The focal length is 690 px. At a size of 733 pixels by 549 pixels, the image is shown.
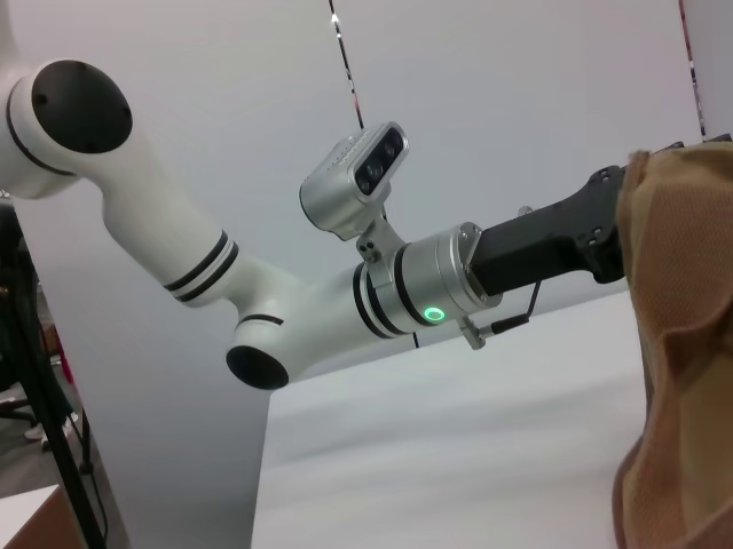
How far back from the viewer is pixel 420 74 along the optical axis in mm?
837

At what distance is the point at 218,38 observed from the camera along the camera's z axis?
808 mm

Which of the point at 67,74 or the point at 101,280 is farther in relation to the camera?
the point at 101,280

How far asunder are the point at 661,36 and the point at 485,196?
11.29 inches

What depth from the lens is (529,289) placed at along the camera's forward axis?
0.90 meters

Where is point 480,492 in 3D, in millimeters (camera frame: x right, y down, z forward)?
(78, 159, 512)

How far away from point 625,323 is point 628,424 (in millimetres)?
248

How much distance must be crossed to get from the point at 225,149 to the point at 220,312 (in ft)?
0.65

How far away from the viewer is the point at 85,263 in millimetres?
827

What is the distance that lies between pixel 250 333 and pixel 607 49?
574 millimetres

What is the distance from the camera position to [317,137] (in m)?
0.84

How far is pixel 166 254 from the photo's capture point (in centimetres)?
54.3

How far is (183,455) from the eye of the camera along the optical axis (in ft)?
2.89

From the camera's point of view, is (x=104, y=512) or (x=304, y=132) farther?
(x=104, y=512)

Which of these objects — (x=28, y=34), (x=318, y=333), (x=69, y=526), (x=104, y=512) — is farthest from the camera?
(x=104, y=512)

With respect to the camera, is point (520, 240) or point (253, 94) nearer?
point (520, 240)

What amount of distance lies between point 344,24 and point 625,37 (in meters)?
0.34

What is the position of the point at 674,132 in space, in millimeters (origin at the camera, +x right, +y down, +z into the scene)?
(373, -180, 871)

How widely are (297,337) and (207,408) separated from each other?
35.2cm

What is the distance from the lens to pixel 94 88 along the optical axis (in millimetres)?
492

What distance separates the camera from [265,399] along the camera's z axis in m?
0.88

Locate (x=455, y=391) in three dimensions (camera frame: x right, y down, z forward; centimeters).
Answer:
(8.2, 11.8, 70.6)

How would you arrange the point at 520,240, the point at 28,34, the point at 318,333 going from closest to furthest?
the point at 520,240, the point at 318,333, the point at 28,34
